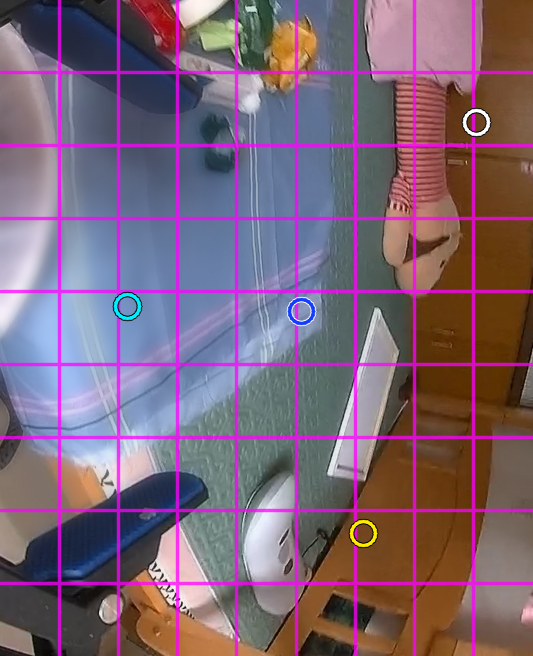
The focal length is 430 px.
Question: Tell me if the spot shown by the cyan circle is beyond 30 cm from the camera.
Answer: yes

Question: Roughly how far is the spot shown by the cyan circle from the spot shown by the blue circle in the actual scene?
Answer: about 42.2 cm

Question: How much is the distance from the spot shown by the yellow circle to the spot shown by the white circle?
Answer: about 147.6 cm

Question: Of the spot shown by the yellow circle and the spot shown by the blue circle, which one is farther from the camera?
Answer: the spot shown by the yellow circle

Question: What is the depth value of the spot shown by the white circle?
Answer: about 129.7 cm

